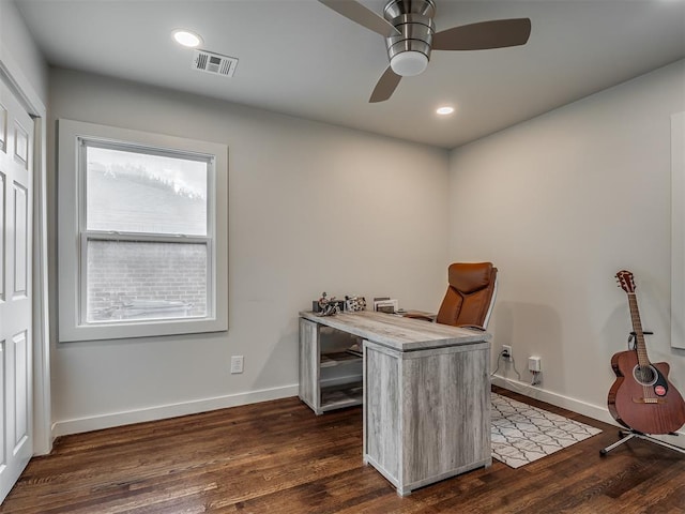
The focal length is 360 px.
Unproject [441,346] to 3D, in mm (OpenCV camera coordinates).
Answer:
(522, 471, 1912)

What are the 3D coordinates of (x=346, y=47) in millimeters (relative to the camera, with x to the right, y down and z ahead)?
(23, -1277, 2215)

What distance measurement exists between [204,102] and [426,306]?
290 cm

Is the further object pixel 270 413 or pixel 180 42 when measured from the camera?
pixel 270 413

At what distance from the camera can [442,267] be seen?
4.10 metres

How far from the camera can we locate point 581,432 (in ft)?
8.26

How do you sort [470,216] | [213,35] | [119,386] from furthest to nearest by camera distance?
[470,216] → [119,386] → [213,35]

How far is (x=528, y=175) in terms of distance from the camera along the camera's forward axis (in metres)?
3.29

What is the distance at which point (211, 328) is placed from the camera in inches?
113

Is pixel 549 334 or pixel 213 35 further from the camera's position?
pixel 549 334

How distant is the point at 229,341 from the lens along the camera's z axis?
2.97 meters

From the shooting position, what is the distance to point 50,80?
8.02 feet

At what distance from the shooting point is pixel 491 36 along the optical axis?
173 cm

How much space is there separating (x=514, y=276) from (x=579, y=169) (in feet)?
3.48

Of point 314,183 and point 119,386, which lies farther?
point 314,183

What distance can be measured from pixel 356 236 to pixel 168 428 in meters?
2.20

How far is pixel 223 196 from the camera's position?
9.68 ft

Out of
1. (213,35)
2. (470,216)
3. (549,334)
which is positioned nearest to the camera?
(213,35)

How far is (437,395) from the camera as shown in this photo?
1.90 metres

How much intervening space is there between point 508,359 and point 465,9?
114 inches

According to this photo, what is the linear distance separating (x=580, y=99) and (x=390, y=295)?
7.61ft

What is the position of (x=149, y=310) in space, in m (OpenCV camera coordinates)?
(-1.47, 0.40, 2.75)

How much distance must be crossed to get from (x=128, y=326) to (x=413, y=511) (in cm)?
220
